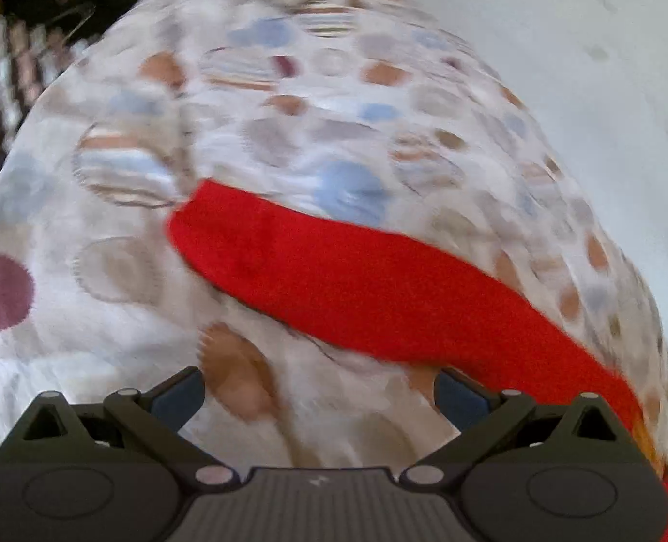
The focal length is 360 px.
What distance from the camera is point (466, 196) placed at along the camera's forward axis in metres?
0.309

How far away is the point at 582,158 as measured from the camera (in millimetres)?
1062

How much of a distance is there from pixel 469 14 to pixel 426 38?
995mm

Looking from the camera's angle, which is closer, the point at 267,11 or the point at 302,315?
the point at 302,315

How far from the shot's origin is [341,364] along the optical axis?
17.0 cm

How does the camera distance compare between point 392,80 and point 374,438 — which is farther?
point 392,80

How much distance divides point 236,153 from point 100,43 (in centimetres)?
21.3

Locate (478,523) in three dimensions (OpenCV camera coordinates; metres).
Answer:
(0.023, 0.039, 0.042)

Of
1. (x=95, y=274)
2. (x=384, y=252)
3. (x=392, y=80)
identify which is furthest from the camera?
(x=392, y=80)

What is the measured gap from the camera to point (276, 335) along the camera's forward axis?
0.559 feet

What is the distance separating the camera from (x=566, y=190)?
46.7 cm

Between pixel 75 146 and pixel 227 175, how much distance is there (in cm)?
11.0

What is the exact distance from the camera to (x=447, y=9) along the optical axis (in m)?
1.126

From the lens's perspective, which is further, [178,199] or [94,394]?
[178,199]

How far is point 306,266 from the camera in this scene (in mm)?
205

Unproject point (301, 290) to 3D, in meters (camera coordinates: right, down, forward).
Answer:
(-0.018, 0.011, 0.192)

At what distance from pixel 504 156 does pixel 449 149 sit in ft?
0.349

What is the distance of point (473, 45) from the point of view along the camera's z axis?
3.723 ft

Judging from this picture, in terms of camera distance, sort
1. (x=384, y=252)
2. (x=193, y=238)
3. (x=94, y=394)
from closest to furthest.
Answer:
(x=94, y=394)
(x=193, y=238)
(x=384, y=252)

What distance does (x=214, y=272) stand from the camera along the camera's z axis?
17.2 cm

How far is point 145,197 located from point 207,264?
55 millimetres

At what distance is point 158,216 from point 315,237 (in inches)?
3.77

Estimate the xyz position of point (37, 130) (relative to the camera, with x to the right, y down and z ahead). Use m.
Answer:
(-0.184, -0.091, 0.154)
